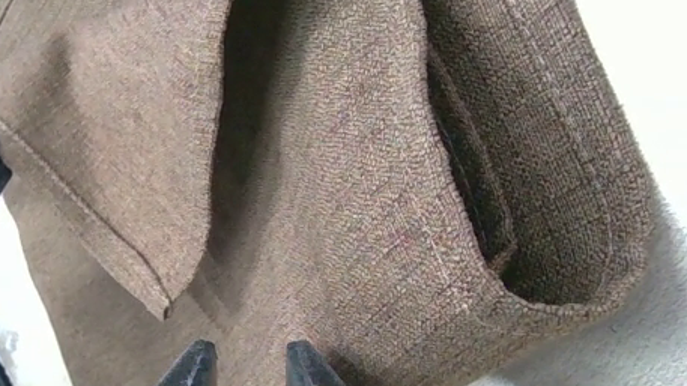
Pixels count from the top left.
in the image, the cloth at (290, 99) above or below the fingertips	above
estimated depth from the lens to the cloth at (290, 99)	0.160m
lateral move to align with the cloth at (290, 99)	0.010m to the right
